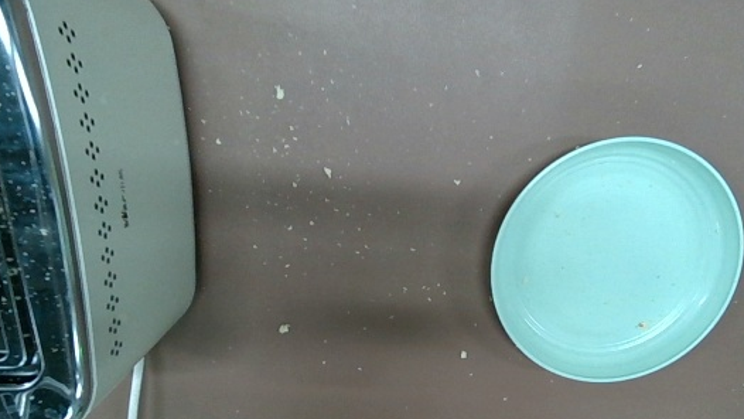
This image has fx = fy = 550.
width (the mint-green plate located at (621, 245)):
19.8 cm
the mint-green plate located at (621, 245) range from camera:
43.8 cm
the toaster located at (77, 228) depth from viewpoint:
25.0 cm
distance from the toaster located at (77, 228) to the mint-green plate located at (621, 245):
37.2 cm
